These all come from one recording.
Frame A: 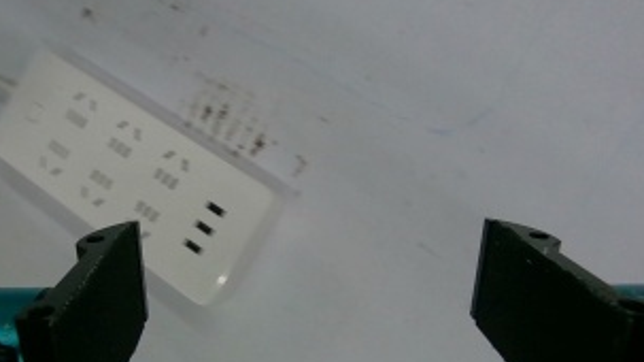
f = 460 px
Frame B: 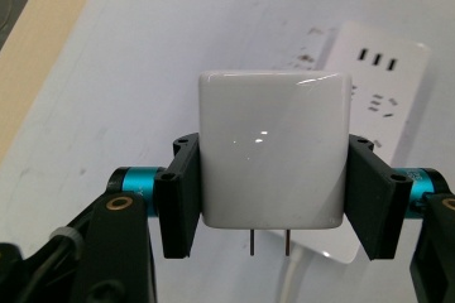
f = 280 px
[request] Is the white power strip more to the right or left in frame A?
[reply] left
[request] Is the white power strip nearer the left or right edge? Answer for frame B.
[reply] right
